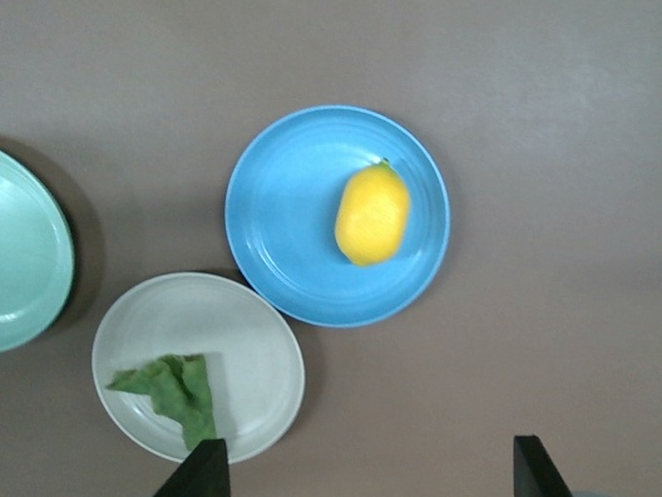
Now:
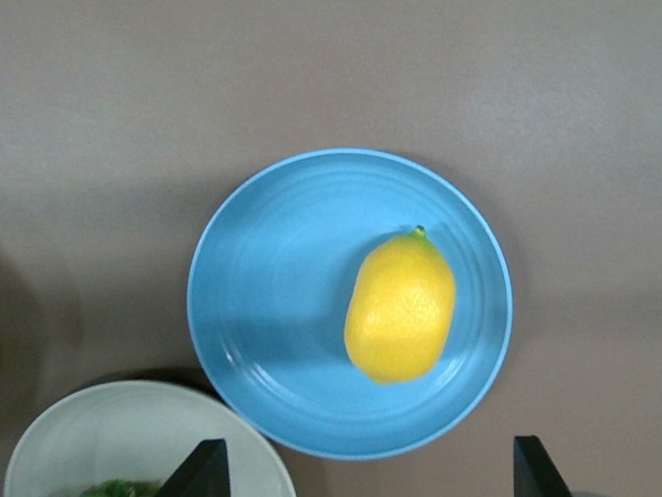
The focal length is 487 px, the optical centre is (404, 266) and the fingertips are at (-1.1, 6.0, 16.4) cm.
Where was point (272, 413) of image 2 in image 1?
[283, 291]
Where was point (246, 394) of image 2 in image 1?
[264, 277]
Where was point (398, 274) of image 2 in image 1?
[371, 186]
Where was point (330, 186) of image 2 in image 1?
[324, 133]
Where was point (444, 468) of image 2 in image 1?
[406, 338]
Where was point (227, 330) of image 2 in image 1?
[252, 231]
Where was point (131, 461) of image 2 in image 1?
[179, 337]
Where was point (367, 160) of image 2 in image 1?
[349, 114]
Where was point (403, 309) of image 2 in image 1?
[375, 210]
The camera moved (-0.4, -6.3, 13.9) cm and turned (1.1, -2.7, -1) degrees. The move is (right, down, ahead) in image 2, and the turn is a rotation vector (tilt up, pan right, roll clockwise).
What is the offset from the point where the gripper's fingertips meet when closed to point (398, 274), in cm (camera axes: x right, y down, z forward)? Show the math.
Same point in image 1: (371, 186)
Lens distortion: small
Corrected for the turn = (371, 186) rotated by (-1.1, 2.7, 1) degrees = (395, 195)
Shift in y = 195 - 274 = -79 px
Pixels from centre = 195 - 266 = -71 px
Depth = (focal length * move down - pixels from centre * move ahead) / shift = (487 * (-6.3) - (-71) * 13.9) / (-79) = (-3068.1 - (-986.9)) / (-79) = -2081.2 / (-79) = 26.3 cm
Right of the camera = (x - centre x) * depth / focal length = (398 - 404) * 26.3 / 487 = -0.3 cm
Down from the camera = (y - centre y) * depth / focal length = (274 - 266) * 26.3 / 487 = 0.4 cm
From the fingertips = (right, down, depth) - fingertips = (-0.3, 0.4, 26.3) - (-1.1, 6.0, 16.4) = (0.8, -5.6, 9.9) cm
Would the fingertips close on that exact spot? no
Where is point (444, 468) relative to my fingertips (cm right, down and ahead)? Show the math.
Same point in image 1: (406, 338)
Lens distortion: small
Corrected for the turn = (406, 338) rotated by (-1.1, 2.7, 1) degrees = (428, 348)
Shift in y = 348 - 468 = -120 px
Pixels from centre = 348 - 266 = 82 px
Depth = (focal length * move down - pixels from centre * move ahead) / shift = (487 * (-6.3) - 82 * 13.9) / (-120) = (-3068.1 - 1139.8) / (-120) = -4207.9 / (-120) = 35.1 cm
Right of the camera = (x - centre x) * depth / focal length = (444 - 404) * 35.1 / 487 = 2.9 cm
Down from the camera = (y - centre y) * depth / focal length = (468 - 266) * 35.1 / 487 = 14.6 cm
From the fingertips = (right, down, depth) - fingertips = (2.9, 14.6, 35.1) - (-1.1, 6.0, 16.4) = (4.0, 8.6, 18.7) cm
Would the fingertips close on that exact spot? no
